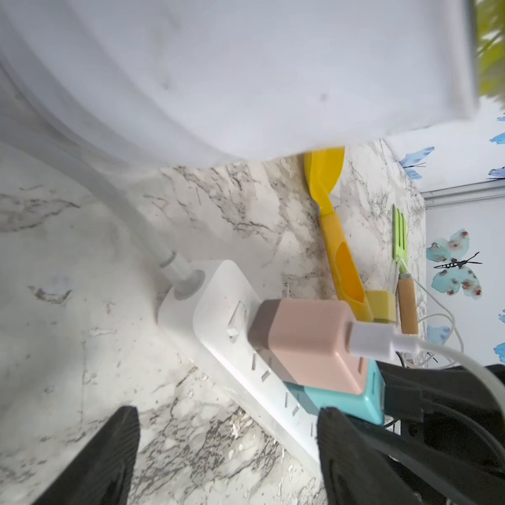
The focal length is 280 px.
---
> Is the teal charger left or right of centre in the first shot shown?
Right
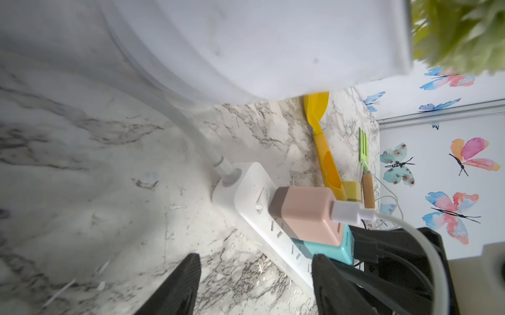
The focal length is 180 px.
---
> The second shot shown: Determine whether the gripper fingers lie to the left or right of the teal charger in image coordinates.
Left
